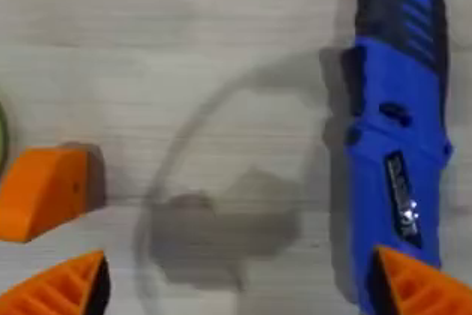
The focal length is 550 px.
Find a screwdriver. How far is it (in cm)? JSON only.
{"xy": [399, 143], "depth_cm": 27.6}
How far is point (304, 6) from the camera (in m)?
0.304
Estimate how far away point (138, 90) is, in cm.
31.7
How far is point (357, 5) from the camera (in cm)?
28.5
